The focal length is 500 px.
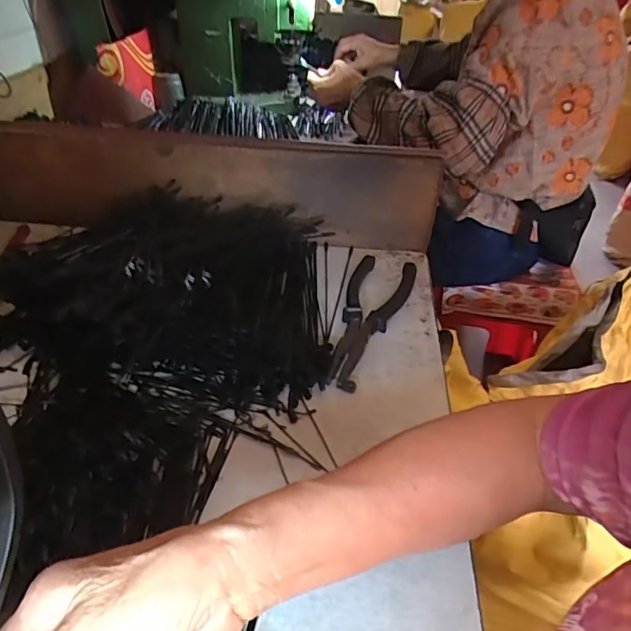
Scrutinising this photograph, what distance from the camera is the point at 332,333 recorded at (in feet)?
1.503

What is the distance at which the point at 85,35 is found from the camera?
0.738m

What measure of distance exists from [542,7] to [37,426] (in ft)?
2.350

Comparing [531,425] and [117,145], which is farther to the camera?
[117,145]

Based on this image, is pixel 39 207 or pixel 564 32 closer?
pixel 39 207

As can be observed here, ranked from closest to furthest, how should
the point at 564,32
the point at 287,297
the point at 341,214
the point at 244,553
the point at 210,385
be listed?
the point at 244,553 < the point at 210,385 < the point at 287,297 < the point at 341,214 < the point at 564,32

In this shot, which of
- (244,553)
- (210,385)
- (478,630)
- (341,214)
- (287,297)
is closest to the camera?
(244,553)

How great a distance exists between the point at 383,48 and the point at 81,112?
593 mm

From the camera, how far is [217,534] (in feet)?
0.692

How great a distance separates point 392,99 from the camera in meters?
0.771

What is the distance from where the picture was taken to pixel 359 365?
0.433 m

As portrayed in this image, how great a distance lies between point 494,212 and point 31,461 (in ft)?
2.597

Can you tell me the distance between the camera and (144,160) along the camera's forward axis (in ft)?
1.768

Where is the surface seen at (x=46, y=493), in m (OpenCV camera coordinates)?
(-0.168, 0.111, 0.313)

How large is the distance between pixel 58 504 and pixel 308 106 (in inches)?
33.07

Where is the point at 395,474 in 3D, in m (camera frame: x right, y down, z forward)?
(0.042, 0.083, 0.261)

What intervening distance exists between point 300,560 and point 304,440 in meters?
0.144

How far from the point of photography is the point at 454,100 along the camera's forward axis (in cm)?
67.6

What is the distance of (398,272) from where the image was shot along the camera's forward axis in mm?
540

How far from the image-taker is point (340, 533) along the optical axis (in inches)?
9.43

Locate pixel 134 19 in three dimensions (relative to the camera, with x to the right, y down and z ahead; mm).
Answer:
(-319, -522, 883)

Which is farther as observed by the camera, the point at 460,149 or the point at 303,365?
the point at 460,149
